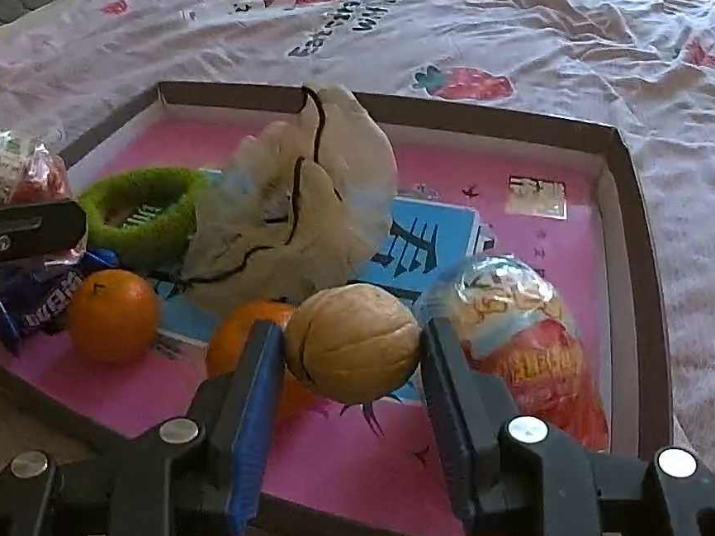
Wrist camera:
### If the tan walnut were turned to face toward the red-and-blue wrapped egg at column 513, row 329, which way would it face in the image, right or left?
right

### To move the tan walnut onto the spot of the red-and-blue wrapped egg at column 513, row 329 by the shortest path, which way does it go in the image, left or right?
right

